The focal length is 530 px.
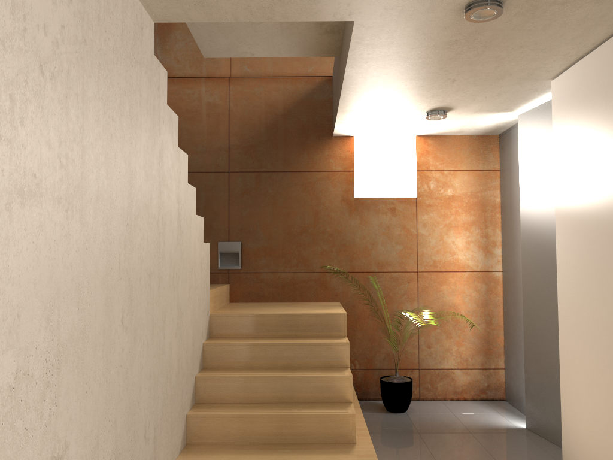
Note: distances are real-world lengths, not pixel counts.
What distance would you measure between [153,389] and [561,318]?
2.52 metres

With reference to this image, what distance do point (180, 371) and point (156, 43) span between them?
3.54m

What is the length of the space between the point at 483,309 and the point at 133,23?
13.1 feet

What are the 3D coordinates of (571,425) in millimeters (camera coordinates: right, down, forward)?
(1637, 1205, 3274)

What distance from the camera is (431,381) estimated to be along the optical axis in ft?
16.4

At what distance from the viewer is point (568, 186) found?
10.8 ft

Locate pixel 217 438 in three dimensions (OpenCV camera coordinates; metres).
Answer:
(-0.55, 1.28, 3.28)

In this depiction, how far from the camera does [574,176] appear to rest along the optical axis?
10.6 ft

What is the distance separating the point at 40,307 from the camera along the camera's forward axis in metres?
1.52

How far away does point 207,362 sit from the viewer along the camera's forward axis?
380 cm

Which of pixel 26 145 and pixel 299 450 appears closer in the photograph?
pixel 26 145

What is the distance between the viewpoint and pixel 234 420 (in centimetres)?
328

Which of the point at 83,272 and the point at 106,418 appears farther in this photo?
the point at 106,418

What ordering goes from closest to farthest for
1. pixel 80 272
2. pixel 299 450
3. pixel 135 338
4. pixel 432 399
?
pixel 80 272 → pixel 135 338 → pixel 299 450 → pixel 432 399

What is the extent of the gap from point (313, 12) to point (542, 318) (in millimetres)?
2821

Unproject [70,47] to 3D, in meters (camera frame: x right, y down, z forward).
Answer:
(-0.77, -0.59, 1.72)

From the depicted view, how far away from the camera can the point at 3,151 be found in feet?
4.41

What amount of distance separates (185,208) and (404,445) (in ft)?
7.50

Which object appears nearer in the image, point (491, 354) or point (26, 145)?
point (26, 145)

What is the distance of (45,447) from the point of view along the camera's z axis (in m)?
1.55

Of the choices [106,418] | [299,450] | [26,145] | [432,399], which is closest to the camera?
[26,145]

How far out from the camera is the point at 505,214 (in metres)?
4.96

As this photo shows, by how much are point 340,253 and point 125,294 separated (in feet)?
10.0
